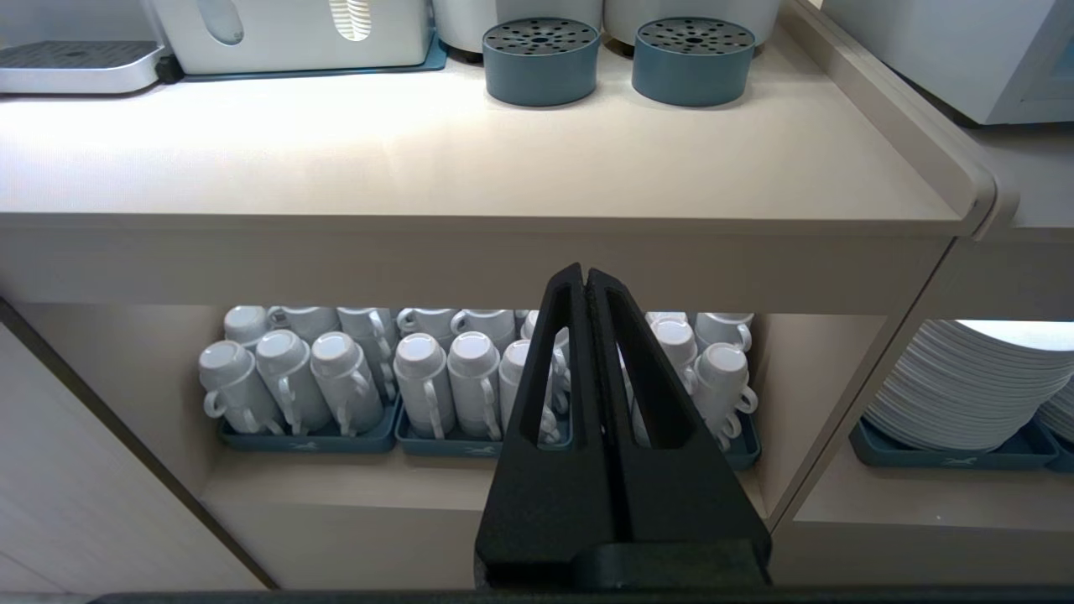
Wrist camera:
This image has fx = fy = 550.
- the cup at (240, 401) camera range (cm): 76.8
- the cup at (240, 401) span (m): 0.144
